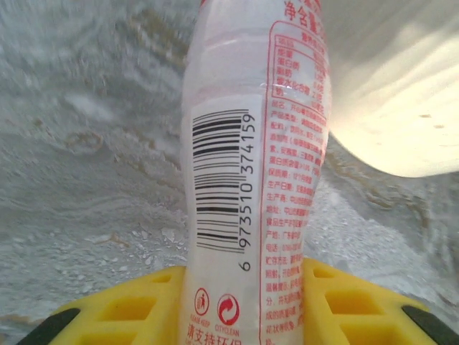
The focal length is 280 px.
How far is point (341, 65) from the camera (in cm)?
20.2
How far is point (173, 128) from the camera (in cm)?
20.9
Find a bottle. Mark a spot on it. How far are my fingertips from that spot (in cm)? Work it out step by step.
Where the fingertips would meet: at (236, 279), depth ≈ 9.3 cm
Bottle: at (257, 96), depth ≈ 7.2 cm
Ahead = object depth − fingertip depth = 7.2 − 9.3 = -2.1 cm
Right of the fingertips ≈ 0.5 cm
Down from the fingertips ≈ -5.4 cm
Distance = √(ahead² + right² + down²) = √((-2.1)² + 0.5² + (-5.4)²) = 5.8 cm
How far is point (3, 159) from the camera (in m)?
0.173
